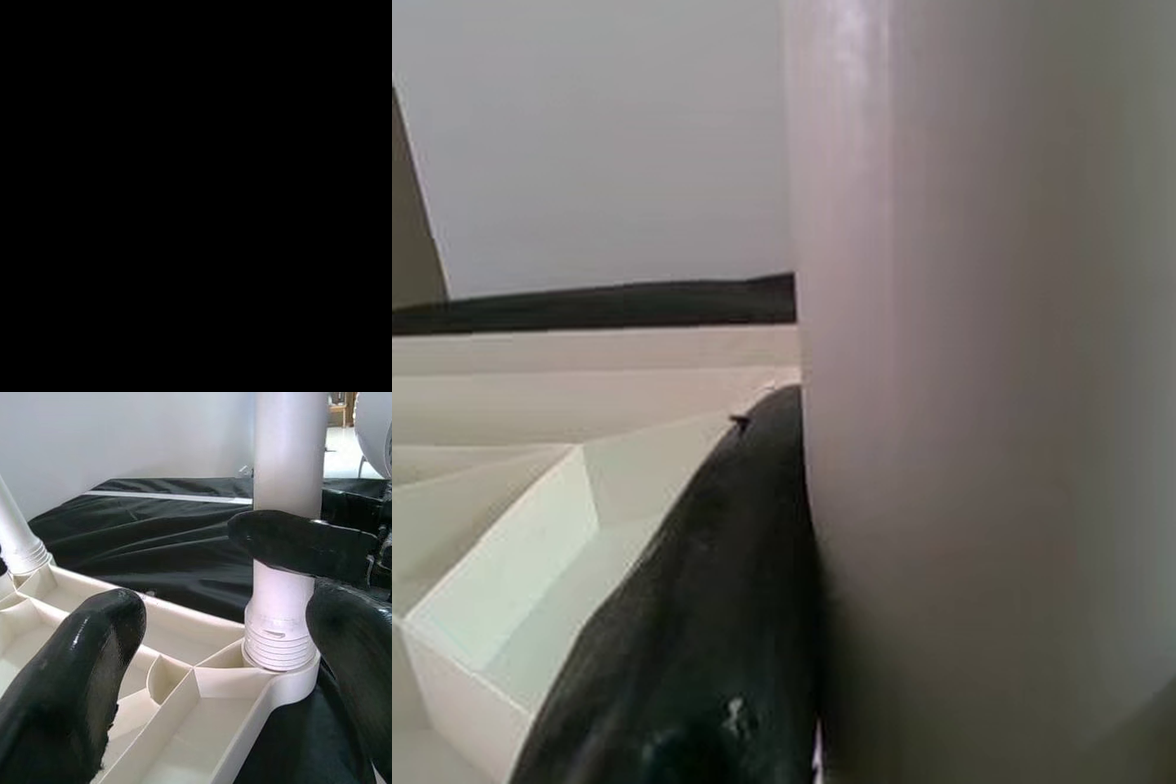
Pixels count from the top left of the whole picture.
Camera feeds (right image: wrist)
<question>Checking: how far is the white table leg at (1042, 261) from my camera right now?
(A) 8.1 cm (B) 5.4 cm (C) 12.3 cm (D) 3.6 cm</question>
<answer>(B) 5.4 cm</answer>
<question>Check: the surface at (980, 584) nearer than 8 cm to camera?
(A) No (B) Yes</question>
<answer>(B) Yes</answer>
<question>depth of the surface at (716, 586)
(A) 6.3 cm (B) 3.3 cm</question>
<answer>(A) 6.3 cm</answer>
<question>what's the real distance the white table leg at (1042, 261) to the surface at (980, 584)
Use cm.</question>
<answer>2.1 cm.</answer>
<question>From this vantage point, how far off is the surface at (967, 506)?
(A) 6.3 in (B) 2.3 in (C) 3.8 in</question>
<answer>(B) 2.3 in</answer>
